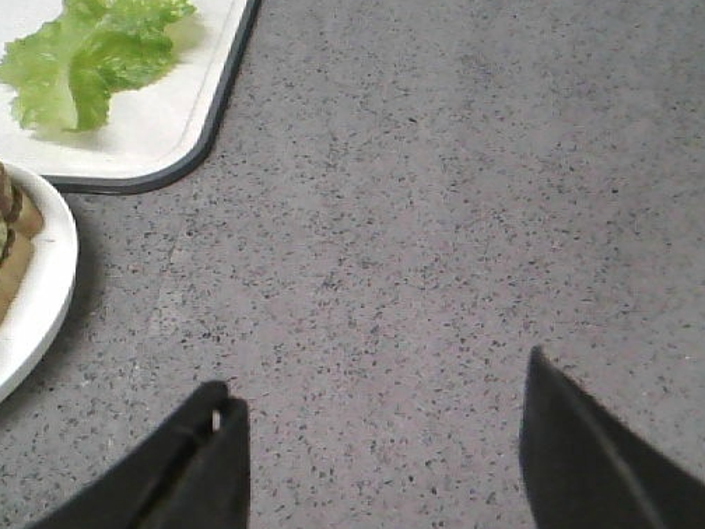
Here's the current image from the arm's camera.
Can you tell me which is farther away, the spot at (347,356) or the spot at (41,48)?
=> the spot at (41,48)
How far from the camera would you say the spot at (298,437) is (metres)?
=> 0.298 metres
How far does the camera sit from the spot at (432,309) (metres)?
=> 0.335 metres
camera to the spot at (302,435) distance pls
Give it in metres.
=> 0.298 metres
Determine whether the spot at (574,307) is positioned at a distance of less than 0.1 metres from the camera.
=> no
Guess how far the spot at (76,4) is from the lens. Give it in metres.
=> 0.467 metres
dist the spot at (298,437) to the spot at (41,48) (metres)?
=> 0.316 metres
